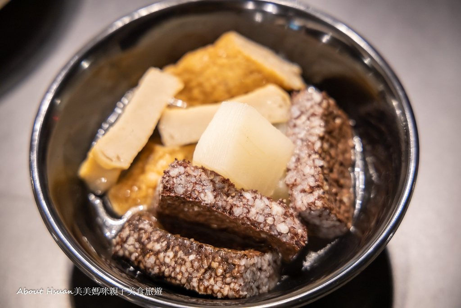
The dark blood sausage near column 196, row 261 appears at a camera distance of 4.9 inches.
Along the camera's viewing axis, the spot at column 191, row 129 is 5.7 inches out.
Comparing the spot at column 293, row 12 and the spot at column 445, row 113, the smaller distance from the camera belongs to the spot at column 293, row 12.
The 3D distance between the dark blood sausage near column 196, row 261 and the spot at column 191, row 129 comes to 1.8 inches.
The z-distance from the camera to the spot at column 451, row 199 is 6.3 inches.
